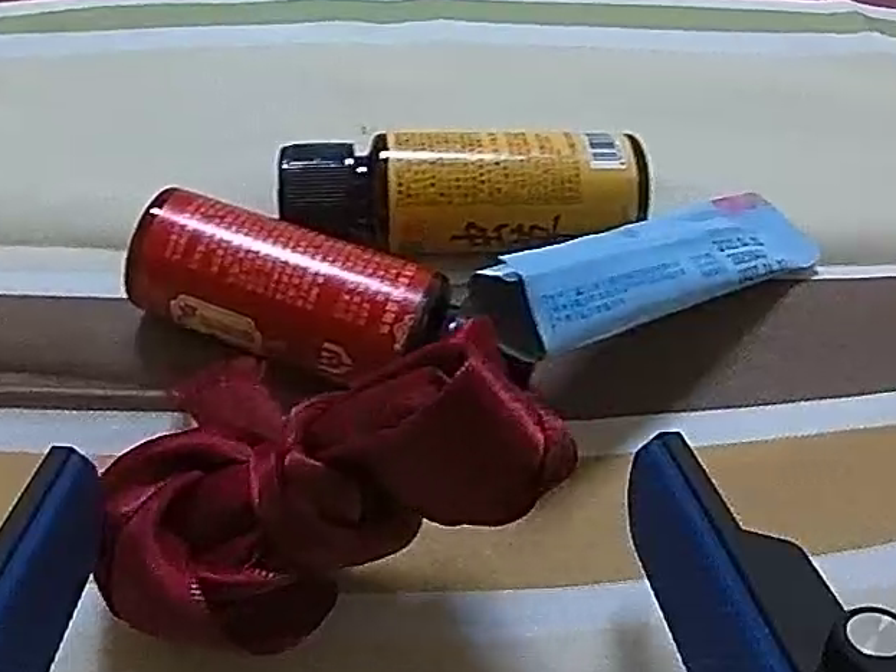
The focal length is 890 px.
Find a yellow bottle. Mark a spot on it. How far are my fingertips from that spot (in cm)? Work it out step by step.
Where the fingertips would meet: pixel (361, 464), depth ≈ 13.1 cm
Yellow bottle: pixel (475, 183), depth ≈ 16.4 cm
Forward = object depth - fingertip depth = 16.4 - 13.1 = 3.3 cm
Right of the fingertips ≈ 2.1 cm
Down from the fingertips ≈ -4.4 cm
Distance = √(forward² + right² + down²) = √(3.3² + 2.1² + (-4.4)²) = 5.9 cm
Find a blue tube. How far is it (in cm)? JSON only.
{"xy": [640, 269], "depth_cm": 14.4}
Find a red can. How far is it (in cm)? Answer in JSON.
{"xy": [281, 284], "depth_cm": 14.5}
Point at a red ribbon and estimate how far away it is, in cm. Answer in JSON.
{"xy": [338, 492], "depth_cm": 10.8}
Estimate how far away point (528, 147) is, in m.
0.17
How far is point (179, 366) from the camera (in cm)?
15.8
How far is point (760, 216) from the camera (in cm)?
17.8
